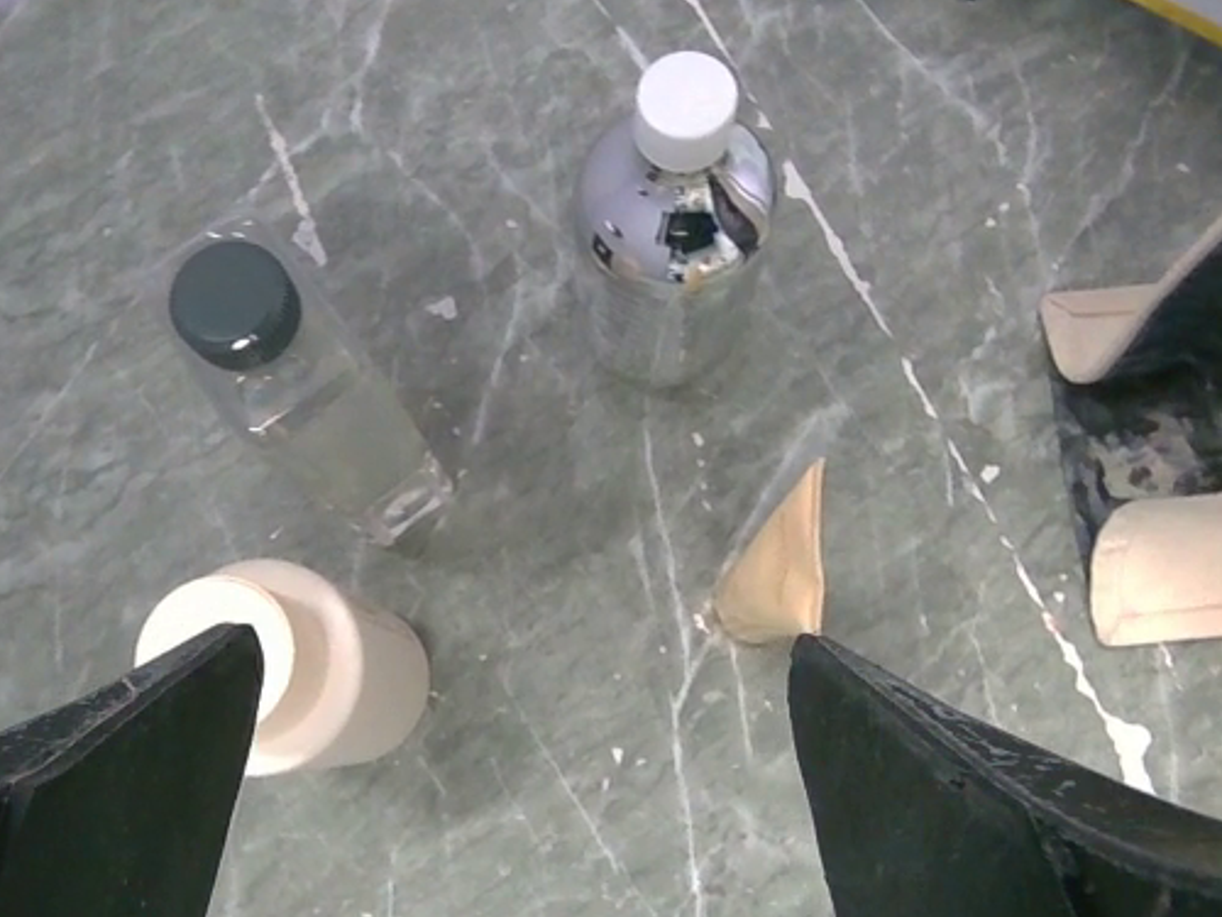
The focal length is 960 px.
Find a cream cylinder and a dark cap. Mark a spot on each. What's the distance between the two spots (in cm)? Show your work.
Cream cylinder: at (311, 663), depth ≈ 28.6 cm
Dark cap: at (235, 301), depth ≈ 26.8 cm
Difference in the image plane ≈ 10.5 cm
Depth difference = 28.6 - 26.8 = 1.8 cm
Distance = √(difference in the image plane² + depth difference²) = √(10.5² + 1.8²) = 10.7 cm
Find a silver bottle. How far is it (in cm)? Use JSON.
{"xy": [675, 213], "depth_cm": 31.9}
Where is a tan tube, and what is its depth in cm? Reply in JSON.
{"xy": [778, 563], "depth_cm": 30.5}
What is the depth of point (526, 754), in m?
0.412
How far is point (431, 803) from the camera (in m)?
0.411
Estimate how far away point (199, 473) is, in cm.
45.0
